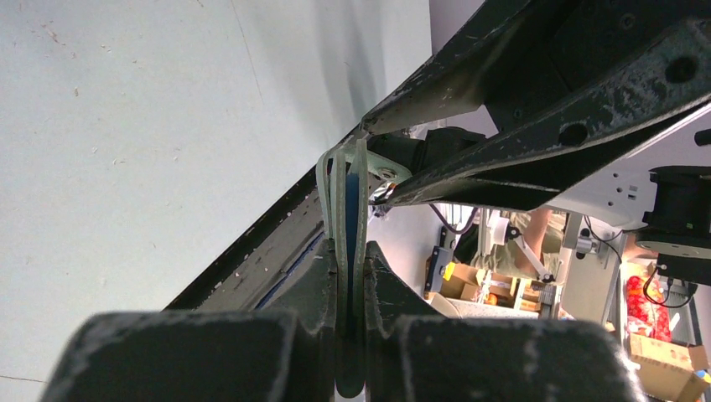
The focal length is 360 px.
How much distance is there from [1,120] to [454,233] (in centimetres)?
88.5

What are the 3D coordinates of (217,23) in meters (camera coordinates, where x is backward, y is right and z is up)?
(-0.273, -0.107, 0.136)

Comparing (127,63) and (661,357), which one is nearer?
(127,63)

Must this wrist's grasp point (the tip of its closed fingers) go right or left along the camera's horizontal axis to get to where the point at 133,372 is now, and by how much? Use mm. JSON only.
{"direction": "left", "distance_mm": 18}

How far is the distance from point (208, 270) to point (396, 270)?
0.433 meters

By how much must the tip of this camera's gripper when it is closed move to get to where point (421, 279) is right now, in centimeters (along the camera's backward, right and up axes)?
(-67.9, 14.6, -16.0)

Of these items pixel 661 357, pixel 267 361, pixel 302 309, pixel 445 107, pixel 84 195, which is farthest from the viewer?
pixel 661 357

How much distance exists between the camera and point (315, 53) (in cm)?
37.9

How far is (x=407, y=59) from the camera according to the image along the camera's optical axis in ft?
1.908

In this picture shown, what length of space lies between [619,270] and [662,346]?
3.025 m

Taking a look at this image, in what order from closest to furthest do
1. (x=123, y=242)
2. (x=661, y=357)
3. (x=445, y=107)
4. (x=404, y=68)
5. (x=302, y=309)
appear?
(x=302, y=309)
(x=445, y=107)
(x=123, y=242)
(x=404, y=68)
(x=661, y=357)

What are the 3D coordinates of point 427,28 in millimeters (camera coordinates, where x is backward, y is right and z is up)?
(-627, 120, 302)

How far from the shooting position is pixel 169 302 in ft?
0.916

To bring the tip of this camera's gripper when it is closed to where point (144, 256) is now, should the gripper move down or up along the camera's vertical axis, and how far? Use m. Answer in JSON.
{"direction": "down", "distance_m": 0.020}

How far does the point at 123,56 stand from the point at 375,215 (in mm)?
401

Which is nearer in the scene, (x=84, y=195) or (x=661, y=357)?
(x=84, y=195)

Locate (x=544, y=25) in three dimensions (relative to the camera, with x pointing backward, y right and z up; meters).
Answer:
(-0.152, 0.079, 0.075)

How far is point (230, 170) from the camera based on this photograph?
12.15 inches

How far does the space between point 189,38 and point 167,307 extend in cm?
20.4

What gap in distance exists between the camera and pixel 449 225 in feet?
3.150

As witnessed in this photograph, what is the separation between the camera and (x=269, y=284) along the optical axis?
375 millimetres

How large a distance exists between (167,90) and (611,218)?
46.4 cm

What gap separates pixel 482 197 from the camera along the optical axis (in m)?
0.180

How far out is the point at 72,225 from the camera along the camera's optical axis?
0.697 feet

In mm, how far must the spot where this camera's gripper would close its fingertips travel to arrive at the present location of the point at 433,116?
87

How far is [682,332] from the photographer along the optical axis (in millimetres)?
3396

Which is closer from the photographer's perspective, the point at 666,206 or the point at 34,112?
the point at 34,112
